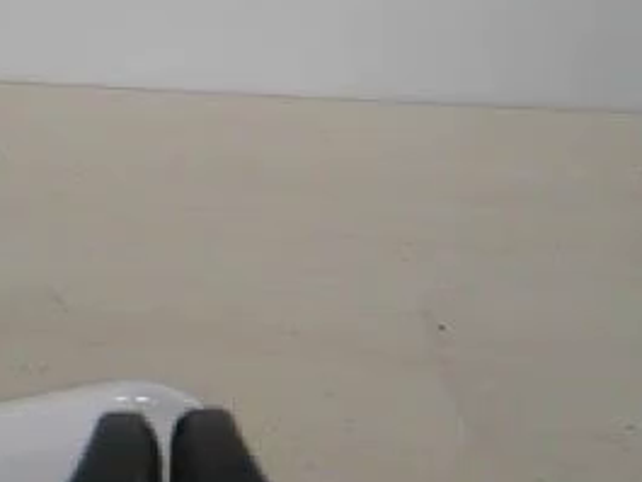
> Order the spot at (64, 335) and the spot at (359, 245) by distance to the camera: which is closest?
The spot at (64, 335).
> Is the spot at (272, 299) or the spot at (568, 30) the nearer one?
The spot at (272, 299).
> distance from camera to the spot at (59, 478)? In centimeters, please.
Roughly 40.4cm.
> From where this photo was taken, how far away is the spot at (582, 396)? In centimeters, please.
Roughly 48.6cm.
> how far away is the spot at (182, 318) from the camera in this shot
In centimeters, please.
Roughly 50.0cm.
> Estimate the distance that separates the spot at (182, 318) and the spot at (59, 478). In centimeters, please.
Roughly 11.2cm.
